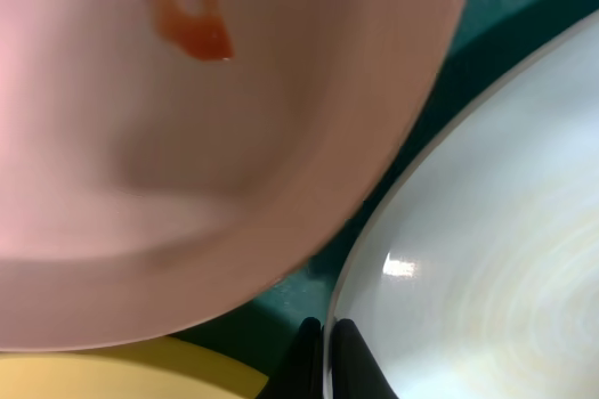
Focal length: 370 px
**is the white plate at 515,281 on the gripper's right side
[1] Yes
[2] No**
[1] Yes

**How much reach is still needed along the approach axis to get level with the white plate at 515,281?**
0.6 inches

